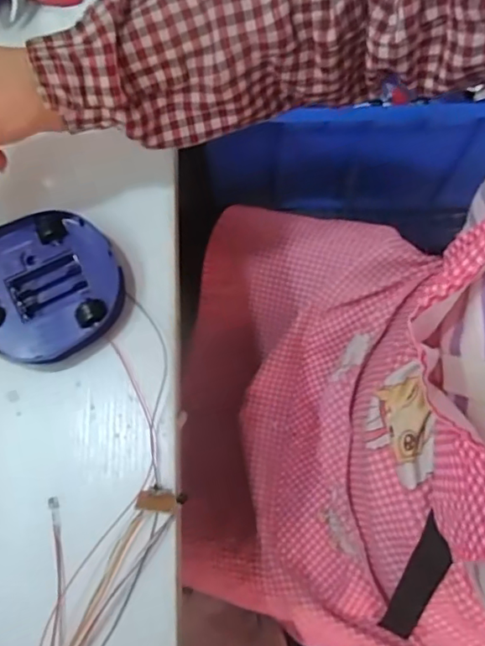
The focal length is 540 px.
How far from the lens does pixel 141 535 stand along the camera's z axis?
351 mm

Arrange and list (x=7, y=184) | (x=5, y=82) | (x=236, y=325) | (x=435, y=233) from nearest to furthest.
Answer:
(x=5, y=82)
(x=7, y=184)
(x=236, y=325)
(x=435, y=233)

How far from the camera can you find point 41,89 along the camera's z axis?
1.027ft

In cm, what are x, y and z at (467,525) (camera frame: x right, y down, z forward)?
(10.9, 9.8, 26.4)

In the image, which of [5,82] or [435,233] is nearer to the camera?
[5,82]

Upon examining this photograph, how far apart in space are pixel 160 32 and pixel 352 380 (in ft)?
1.097

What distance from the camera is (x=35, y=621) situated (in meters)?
0.339

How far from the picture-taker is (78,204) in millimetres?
423

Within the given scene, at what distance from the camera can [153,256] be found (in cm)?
41.5

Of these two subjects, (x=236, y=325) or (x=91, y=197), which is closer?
(x=91, y=197)

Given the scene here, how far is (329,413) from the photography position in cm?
51.5

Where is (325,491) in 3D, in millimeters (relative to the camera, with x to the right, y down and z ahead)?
(78, 160, 514)

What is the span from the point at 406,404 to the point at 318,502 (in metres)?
0.177

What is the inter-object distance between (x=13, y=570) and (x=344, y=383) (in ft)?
1.034

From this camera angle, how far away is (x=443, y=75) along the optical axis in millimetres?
320

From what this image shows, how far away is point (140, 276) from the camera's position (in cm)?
41.1

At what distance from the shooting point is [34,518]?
359 millimetres

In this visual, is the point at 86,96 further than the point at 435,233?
No

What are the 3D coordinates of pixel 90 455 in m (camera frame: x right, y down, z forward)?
(-0.105, 0.091, 0.370)

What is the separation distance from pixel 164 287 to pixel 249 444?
0.230m

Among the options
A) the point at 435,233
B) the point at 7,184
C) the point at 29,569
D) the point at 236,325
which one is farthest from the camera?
the point at 435,233

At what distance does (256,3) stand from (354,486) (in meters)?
0.360
